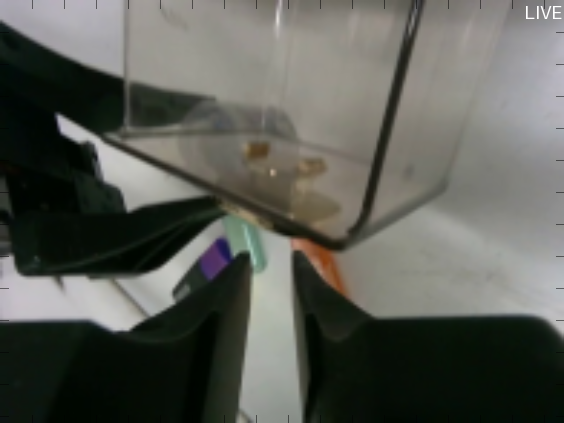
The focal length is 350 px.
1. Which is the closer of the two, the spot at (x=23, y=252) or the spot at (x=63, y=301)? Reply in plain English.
Pretty sure it's the spot at (x=23, y=252).
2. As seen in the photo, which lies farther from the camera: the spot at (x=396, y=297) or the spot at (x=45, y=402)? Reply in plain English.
The more distant is the spot at (x=396, y=297).
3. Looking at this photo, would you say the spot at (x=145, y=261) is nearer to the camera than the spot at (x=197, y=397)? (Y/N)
N
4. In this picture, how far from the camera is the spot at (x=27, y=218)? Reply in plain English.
The camera is 5.1 in from the spot at (x=27, y=218).
